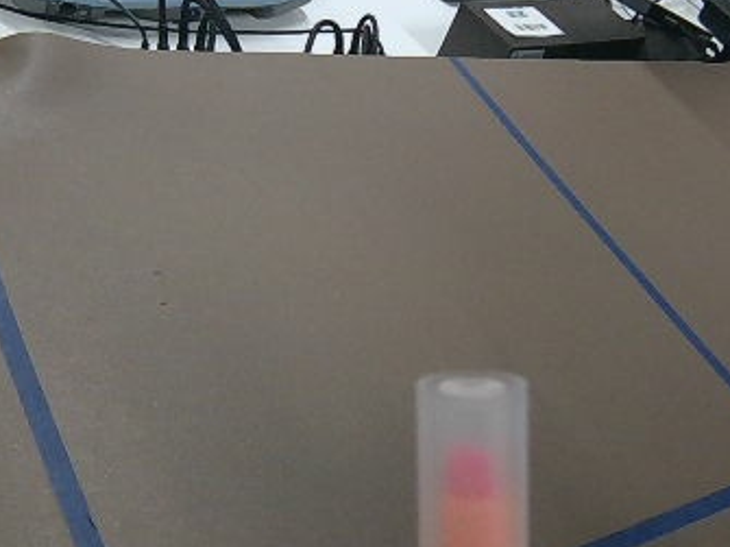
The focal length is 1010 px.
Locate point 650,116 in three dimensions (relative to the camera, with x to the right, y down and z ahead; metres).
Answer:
(0.243, -0.133, 0.845)

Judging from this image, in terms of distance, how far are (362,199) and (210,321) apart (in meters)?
0.153

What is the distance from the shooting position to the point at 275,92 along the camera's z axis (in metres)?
0.668

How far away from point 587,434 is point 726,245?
0.882 ft

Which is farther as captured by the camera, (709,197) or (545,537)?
(709,197)

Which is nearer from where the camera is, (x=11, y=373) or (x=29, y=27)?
(x=11, y=373)

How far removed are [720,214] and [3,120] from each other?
0.516 m

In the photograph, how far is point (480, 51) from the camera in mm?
974

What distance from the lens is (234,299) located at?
1.698 feet

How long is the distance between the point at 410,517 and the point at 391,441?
4.1cm

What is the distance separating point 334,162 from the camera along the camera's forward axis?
0.635 m

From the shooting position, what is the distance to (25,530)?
39.3 cm

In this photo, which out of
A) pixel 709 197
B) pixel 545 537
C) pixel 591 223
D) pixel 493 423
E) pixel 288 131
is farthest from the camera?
pixel 709 197

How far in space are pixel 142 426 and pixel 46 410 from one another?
0.040 m

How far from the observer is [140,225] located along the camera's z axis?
0.531 meters

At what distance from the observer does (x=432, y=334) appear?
1.808 feet

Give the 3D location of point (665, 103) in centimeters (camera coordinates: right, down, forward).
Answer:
(26.5, -15.0, 87.4)

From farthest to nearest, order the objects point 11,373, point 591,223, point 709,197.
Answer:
point 709,197 > point 591,223 > point 11,373

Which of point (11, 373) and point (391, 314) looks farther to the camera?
point (391, 314)

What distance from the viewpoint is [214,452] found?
448mm

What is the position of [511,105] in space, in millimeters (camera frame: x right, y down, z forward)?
(113, -130, 770)

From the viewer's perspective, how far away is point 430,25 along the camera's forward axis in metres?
1.068

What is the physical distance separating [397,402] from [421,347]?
4.3cm
